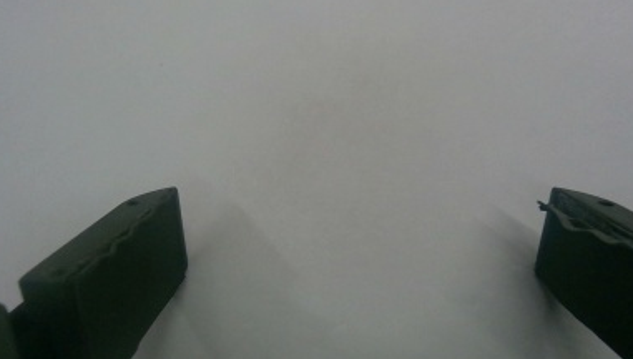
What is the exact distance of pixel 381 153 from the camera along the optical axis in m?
0.110

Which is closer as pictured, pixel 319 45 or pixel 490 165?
pixel 490 165

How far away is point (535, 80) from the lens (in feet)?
0.392

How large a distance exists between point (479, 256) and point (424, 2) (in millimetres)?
99

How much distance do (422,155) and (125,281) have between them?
0.276ft

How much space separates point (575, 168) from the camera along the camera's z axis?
10.7cm

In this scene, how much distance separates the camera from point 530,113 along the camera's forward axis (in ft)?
0.372

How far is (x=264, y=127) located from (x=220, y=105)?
17mm

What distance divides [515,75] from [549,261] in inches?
2.76

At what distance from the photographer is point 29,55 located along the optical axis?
0.129m

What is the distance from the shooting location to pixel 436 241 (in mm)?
100

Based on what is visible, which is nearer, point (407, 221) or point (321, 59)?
point (407, 221)

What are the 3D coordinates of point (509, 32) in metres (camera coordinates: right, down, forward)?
(0.071, -0.054, 0.130)

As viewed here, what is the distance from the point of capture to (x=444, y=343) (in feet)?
0.298

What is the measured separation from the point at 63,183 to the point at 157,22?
0.067 m

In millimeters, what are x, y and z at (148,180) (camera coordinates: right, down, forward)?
(-49, 0, 108)

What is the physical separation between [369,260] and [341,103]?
5.0 centimetres

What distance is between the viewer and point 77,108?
118 mm

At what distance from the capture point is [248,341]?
0.305 ft

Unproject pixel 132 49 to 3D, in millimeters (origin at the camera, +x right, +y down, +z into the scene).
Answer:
(-65, -46, 129)
